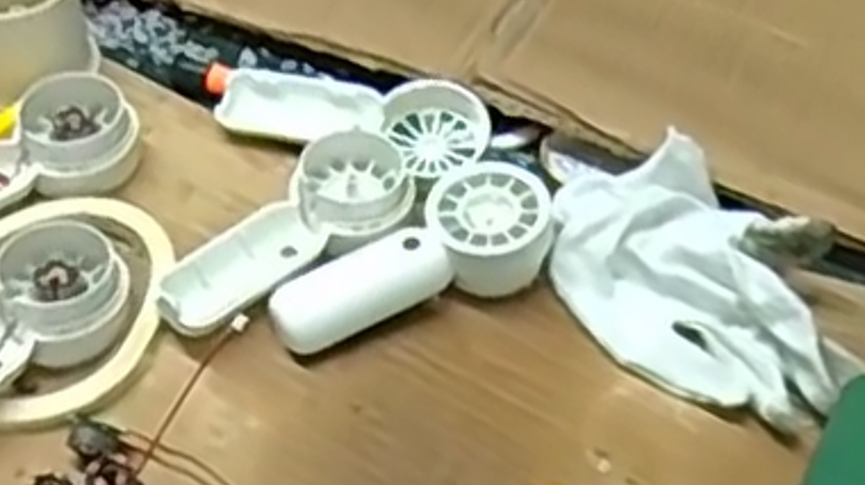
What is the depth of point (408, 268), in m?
0.52
